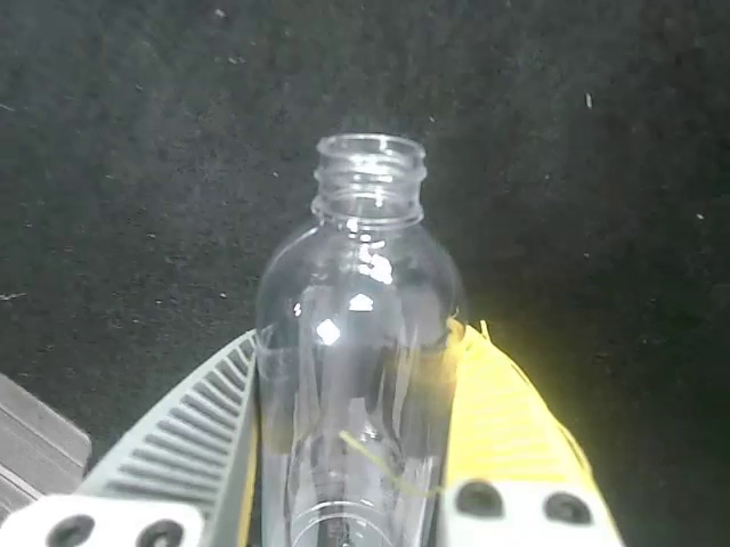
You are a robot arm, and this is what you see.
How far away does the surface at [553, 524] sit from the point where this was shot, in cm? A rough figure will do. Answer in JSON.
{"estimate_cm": 7}
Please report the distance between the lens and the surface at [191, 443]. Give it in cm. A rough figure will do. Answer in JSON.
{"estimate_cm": 9}
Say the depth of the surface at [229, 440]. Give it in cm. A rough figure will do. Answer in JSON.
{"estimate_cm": 9}
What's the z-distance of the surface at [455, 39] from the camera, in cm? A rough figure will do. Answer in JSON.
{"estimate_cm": 13}
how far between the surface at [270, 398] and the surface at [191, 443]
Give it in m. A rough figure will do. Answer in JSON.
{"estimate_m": 0.02}
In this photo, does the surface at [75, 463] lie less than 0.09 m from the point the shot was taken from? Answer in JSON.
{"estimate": false}
